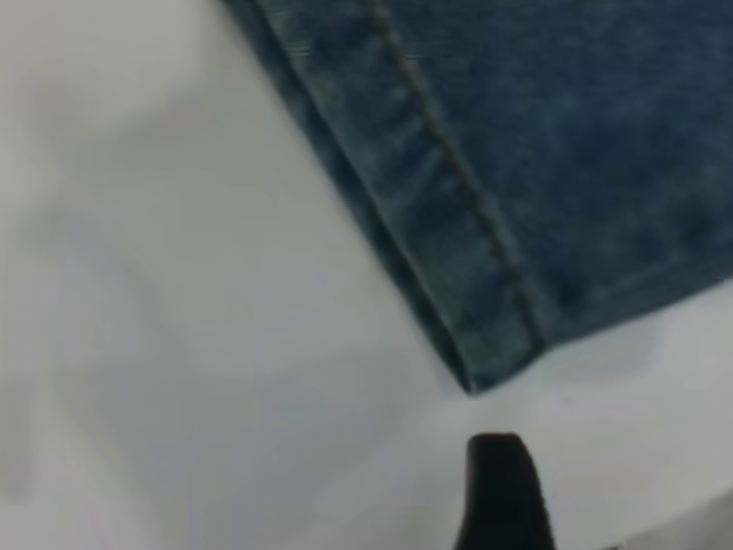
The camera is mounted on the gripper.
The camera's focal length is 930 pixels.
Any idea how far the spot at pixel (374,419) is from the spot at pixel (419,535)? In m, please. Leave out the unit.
0.024
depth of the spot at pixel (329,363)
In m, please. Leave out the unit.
0.155
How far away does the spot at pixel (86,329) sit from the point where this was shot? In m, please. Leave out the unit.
0.151
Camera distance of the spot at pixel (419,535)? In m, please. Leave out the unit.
0.165
